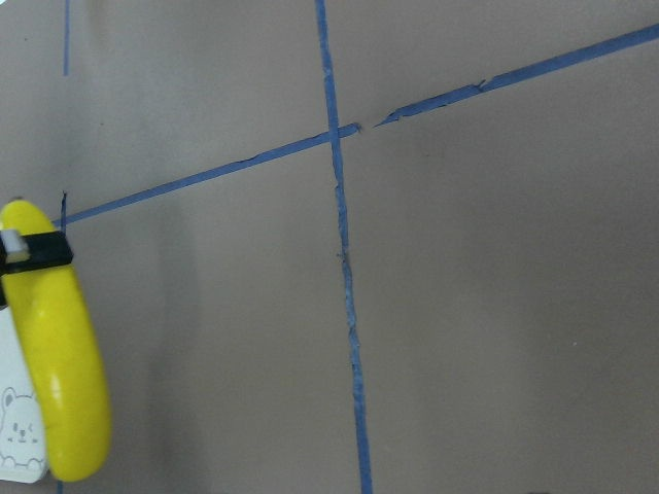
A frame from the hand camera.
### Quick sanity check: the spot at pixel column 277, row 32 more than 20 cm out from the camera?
Yes

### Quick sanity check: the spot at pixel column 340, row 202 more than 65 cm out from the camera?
No

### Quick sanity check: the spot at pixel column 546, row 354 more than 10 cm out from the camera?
Yes

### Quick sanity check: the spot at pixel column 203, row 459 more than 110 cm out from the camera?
No

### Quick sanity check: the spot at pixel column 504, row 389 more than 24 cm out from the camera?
Yes

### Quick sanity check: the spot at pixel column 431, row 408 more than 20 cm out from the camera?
Yes

